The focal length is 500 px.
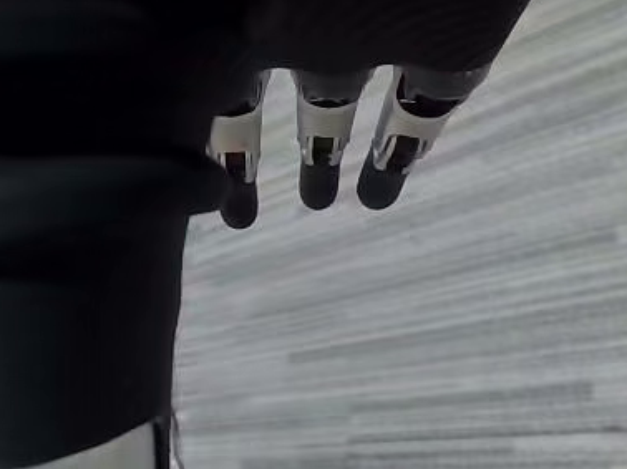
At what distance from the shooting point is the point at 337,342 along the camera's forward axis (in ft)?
3.035

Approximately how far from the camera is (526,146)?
99.1 cm

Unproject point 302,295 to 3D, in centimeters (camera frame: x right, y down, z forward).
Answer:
(-2.3, 13.0, 104.7)

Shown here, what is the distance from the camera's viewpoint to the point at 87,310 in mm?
58

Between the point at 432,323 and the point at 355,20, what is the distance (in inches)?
32.37

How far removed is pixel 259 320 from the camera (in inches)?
42.09

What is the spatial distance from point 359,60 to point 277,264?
42.28 inches

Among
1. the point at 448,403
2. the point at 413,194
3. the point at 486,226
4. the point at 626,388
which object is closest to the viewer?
the point at 626,388

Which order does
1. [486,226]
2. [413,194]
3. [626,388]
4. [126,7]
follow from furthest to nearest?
[413,194] → [486,226] → [626,388] → [126,7]

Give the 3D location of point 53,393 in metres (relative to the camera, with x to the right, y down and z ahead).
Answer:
(-0.032, 0.020, 0.057)

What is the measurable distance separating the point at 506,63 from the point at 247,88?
3.996ft

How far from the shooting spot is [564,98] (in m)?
1.021

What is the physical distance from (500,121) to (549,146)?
0.445 feet

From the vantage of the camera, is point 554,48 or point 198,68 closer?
point 198,68

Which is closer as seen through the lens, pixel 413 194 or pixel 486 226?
pixel 486 226

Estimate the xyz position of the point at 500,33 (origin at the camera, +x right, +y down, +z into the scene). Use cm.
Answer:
(3.1, -3.3, 9.2)

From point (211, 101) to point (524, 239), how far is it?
2.886 feet

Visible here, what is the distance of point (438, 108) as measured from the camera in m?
0.128

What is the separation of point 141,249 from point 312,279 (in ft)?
3.298

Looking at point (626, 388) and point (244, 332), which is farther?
point (244, 332)

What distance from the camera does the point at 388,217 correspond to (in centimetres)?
105.7

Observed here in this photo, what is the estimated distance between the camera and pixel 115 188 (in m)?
0.056

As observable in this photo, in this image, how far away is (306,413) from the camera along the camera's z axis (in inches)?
33.89
